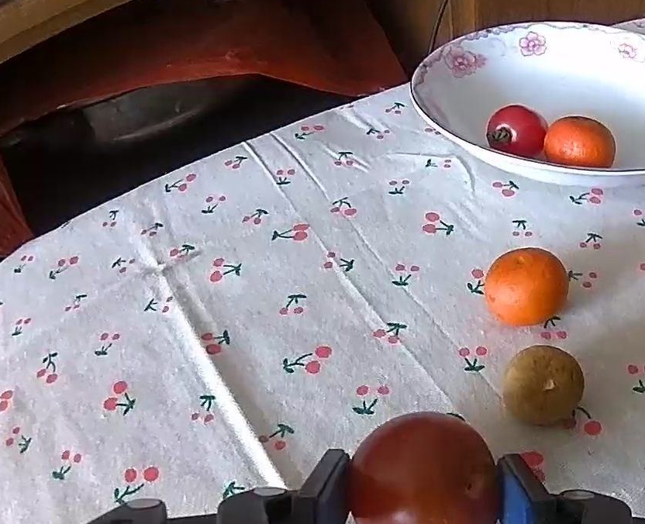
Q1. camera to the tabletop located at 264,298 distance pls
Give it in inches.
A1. 9.6 inches.

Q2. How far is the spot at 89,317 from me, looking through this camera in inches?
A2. 10.1 inches.

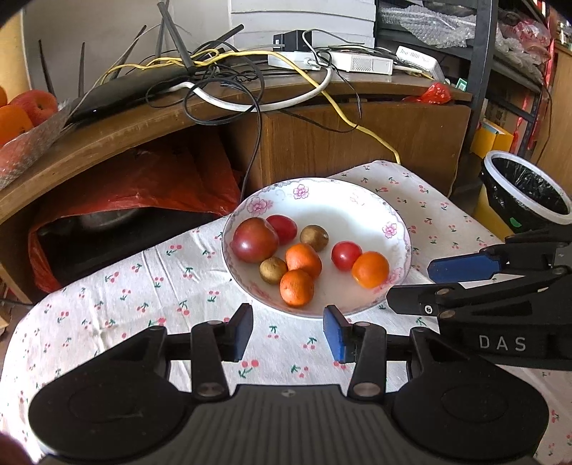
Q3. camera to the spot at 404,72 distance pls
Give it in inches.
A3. 18.0 inches.

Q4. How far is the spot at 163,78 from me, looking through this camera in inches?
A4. 11.0 inches.

